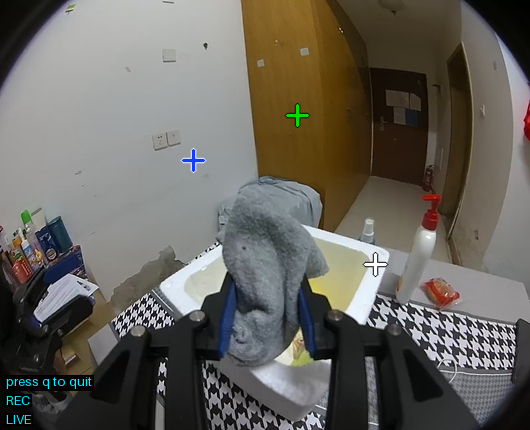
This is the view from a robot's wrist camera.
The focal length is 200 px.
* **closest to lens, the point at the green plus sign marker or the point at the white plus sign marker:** point at the white plus sign marker
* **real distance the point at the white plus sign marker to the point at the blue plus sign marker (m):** 1.197
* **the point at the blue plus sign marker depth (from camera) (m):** 1.148
